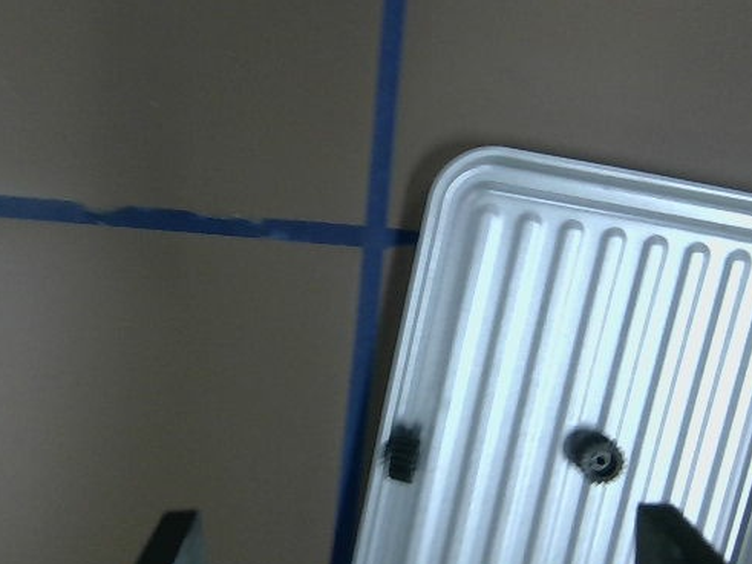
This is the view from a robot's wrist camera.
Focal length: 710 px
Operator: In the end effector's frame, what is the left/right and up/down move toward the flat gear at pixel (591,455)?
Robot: Right: 0.095m / down: 0.049m
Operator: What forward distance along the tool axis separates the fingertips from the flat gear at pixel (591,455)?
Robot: About 0.168m
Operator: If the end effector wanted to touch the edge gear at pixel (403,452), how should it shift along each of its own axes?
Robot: Right: 0.007m / down: 0.043m / forward: 0.156m
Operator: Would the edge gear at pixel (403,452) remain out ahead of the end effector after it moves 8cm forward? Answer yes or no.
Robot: Yes
